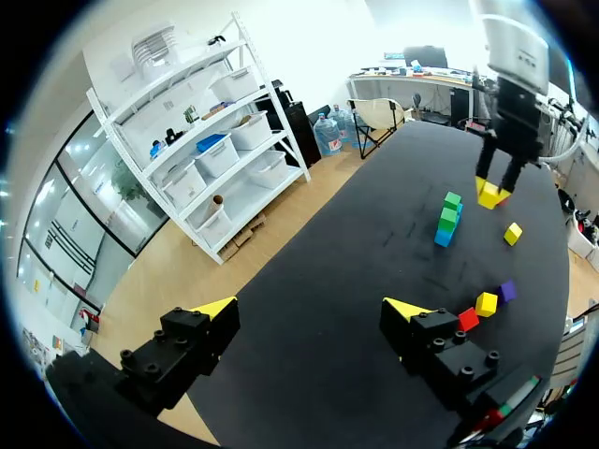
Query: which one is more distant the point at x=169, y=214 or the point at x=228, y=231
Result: the point at x=228, y=231
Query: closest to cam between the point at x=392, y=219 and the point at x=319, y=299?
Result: the point at x=319, y=299
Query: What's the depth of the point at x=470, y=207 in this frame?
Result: ~338 mm
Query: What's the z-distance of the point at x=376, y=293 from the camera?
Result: ~306 mm
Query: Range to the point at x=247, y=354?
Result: ~292 mm
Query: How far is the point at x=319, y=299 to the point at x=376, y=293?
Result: ~100 mm
